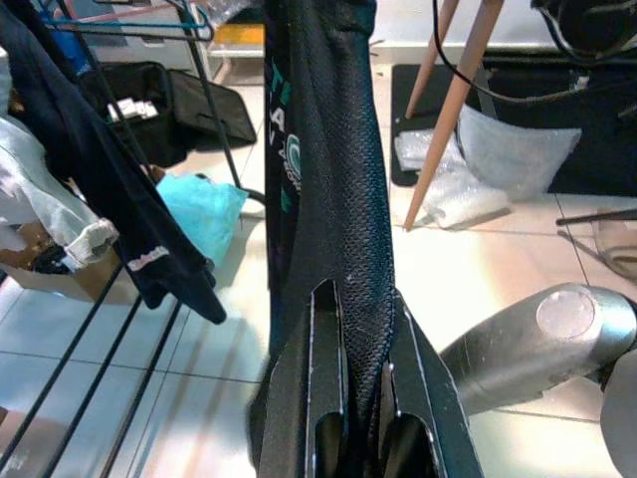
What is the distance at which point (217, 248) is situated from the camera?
1095mm

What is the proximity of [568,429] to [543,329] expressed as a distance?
2.122 ft

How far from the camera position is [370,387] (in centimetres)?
7.4

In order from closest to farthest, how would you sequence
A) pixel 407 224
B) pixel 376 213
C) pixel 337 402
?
pixel 337 402 → pixel 376 213 → pixel 407 224

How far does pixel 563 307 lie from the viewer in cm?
38.0

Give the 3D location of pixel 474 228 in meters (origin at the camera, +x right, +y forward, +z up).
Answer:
(0.484, 1.270, 0.017)

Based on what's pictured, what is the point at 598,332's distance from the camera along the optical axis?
1.156 ft

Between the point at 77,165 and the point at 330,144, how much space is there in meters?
0.570

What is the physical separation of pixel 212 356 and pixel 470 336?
74.6cm

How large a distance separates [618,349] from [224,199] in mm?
1011

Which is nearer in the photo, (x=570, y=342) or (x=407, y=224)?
(x=570, y=342)

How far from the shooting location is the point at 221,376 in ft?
3.247

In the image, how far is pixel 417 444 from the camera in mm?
64

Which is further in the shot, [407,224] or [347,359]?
[407,224]

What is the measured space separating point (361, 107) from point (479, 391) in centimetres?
43.7

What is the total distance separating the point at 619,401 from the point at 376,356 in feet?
1.289

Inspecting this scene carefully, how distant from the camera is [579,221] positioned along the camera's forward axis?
3.687 ft

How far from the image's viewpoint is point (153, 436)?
0.905 metres

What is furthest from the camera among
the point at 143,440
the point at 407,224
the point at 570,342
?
the point at 407,224

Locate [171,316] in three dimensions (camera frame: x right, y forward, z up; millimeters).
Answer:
(-405, 1096, -224)

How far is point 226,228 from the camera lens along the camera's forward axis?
1.147 metres

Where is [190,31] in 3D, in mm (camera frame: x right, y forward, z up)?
(-252, 784, 393)
